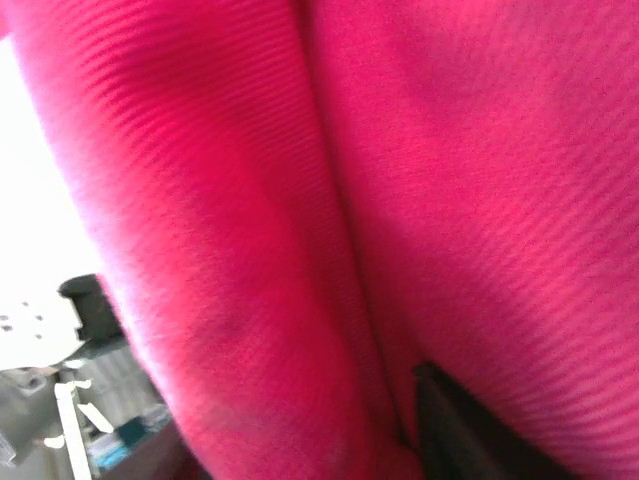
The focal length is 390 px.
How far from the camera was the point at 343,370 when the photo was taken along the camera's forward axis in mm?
80

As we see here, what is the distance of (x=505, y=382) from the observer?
0.233ft

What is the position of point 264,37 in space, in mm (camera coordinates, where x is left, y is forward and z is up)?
(11, 71, 37)

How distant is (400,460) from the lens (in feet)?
0.291

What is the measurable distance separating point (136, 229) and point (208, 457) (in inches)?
1.58

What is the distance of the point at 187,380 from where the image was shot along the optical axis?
6.7 centimetres

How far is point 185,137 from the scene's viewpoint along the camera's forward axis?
63 mm

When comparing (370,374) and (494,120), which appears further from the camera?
(370,374)

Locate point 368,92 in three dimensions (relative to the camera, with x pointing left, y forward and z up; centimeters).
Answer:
(-0.9, 7.6, 2.9)

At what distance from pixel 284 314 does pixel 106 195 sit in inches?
1.40

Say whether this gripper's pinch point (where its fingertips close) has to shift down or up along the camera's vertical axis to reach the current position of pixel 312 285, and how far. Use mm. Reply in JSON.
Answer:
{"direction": "up", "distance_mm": 26}

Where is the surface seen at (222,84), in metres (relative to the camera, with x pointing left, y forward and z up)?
(0.017, 0.067, 0.027)

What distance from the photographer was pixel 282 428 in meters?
0.070

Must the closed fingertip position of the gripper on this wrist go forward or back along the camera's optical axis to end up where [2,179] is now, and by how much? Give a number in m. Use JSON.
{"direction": "forward", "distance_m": 0.478}

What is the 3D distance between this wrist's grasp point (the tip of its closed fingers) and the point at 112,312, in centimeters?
41.8

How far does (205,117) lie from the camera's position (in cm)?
6.5

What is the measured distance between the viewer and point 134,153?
60mm

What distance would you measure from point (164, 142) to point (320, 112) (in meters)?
0.034

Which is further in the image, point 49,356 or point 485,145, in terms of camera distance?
point 49,356

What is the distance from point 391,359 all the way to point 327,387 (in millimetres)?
24

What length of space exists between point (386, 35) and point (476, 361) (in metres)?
0.063

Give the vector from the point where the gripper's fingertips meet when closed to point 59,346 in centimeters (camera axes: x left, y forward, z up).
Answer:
(27.1, 30.0, -7.2)

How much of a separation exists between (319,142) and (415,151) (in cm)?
2.0

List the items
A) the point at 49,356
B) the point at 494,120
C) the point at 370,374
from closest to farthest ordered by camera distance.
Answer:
the point at 494,120 → the point at 370,374 → the point at 49,356

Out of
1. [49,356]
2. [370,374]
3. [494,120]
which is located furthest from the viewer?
[49,356]

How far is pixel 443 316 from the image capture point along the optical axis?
7.9 centimetres

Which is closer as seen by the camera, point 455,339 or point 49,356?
point 455,339
